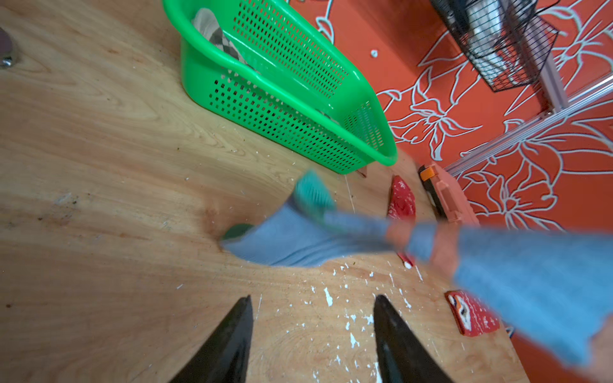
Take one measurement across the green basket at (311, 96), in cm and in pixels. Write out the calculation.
Physical span ≈ 36.8 cm
Opposite edges: (168, 16), (387, 123)
Apparent span = √((387 - 168)² + (123 - 16)²) = 244 px
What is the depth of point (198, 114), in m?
0.271
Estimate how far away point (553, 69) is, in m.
0.547
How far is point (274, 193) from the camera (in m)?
0.287
